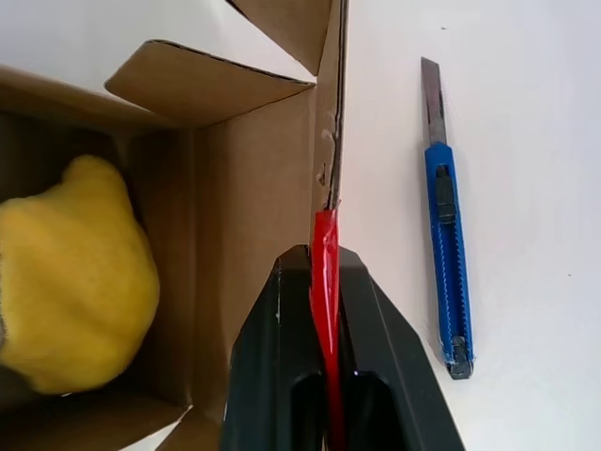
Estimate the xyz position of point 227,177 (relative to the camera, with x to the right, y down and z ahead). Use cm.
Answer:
(-2.6, -1.8, 14.7)

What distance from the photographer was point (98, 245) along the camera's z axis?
0.410 feet

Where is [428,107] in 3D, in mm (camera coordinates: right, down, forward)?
(73, -62, 200)

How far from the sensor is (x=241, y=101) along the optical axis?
0.13m

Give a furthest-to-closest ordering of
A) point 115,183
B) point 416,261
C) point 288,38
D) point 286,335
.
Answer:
point 416,261
point 115,183
point 288,38
point 286,335

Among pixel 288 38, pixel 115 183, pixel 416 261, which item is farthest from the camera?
pixel 416 261

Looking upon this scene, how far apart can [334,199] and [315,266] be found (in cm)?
1.5

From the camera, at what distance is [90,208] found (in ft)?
0.43

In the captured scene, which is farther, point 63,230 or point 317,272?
point 63,230

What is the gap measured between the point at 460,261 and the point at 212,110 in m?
0.13

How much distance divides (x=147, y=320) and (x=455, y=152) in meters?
0.17

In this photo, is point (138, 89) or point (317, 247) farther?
point (138, 89)

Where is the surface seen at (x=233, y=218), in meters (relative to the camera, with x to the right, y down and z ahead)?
(-0.023, -0.001, 0.145)

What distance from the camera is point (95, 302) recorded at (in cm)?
12.2

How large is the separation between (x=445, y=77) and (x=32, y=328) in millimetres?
215

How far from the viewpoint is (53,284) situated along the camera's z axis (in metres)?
0.11

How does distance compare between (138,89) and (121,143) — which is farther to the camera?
(121,143)

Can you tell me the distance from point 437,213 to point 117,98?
0.15 metres

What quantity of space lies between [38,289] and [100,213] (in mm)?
33

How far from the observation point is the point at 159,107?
137 mm

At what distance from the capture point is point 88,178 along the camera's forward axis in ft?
0.46

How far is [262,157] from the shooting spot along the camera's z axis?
134 mm

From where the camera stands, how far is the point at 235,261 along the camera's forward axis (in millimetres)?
143
